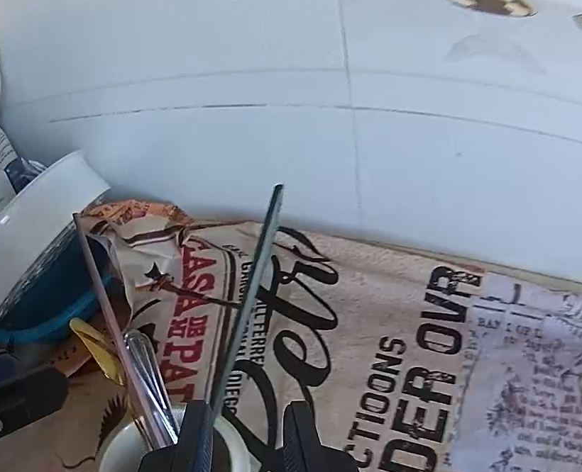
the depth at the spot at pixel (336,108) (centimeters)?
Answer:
about 31.6 cm
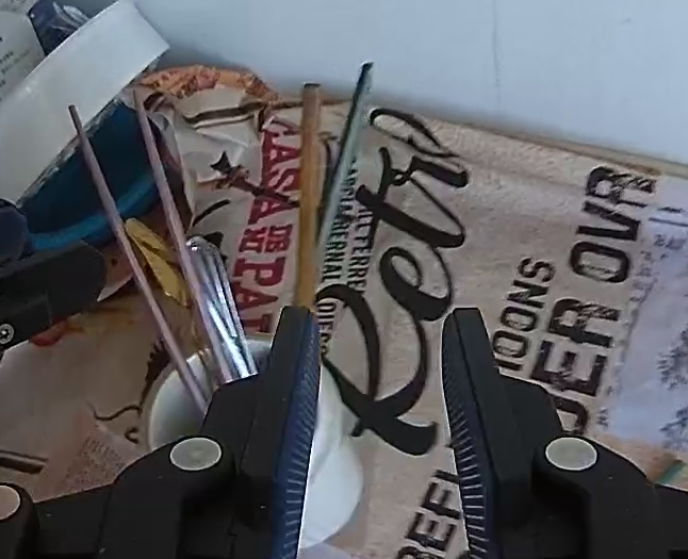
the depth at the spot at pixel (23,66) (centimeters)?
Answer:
about 39.5 cm
